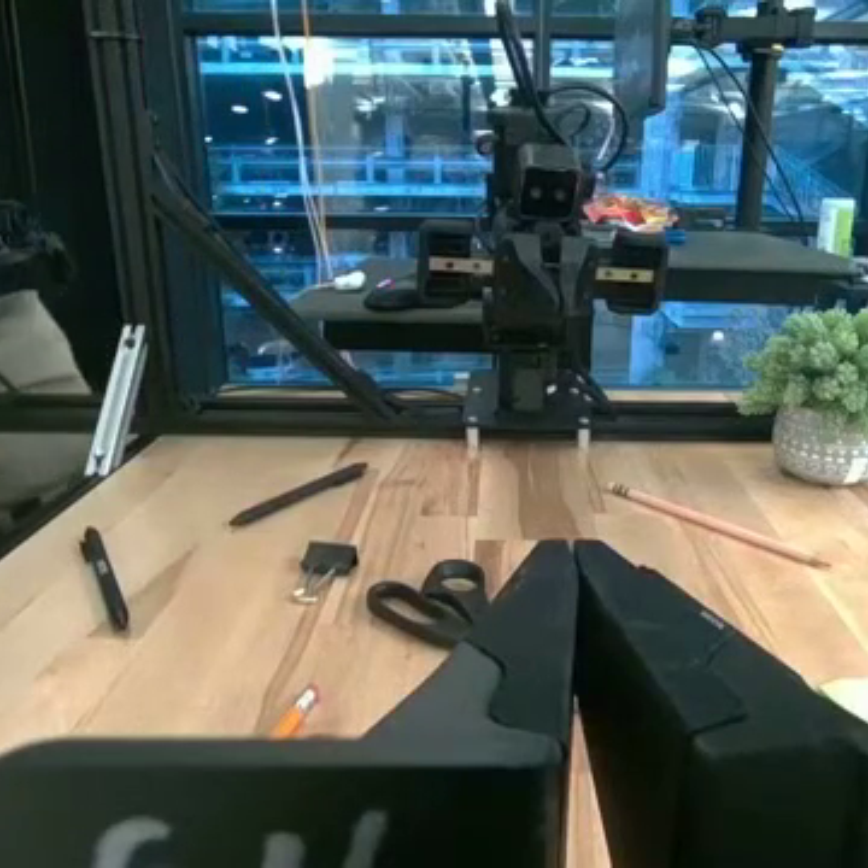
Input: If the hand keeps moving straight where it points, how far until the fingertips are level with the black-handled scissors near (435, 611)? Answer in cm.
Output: About 29.2 cm.
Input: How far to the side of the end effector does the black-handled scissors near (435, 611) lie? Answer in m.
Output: Left 0.052 m.
